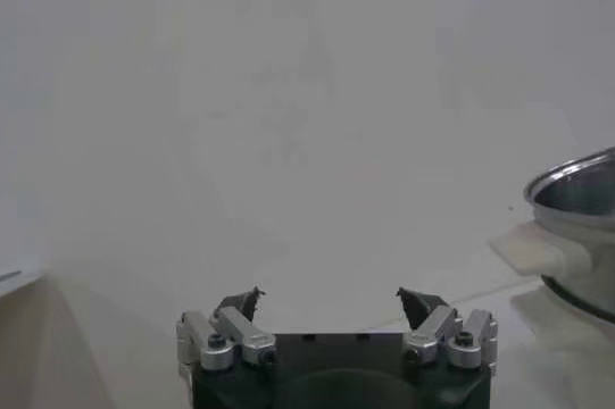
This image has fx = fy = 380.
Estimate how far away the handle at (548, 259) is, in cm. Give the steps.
Real size ~ 6.7 cm
Opposite edges: (502, 236), (579, 275)
Size in the image = sqrt((579 - 502)**2 + (275 - 236)**2) = 86 px
Distance = focal length * real size / size in the image = 380 * 6.7 / 86 = 29.6 cm
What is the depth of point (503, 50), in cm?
55.6
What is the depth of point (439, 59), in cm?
55.7
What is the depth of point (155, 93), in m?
0.553
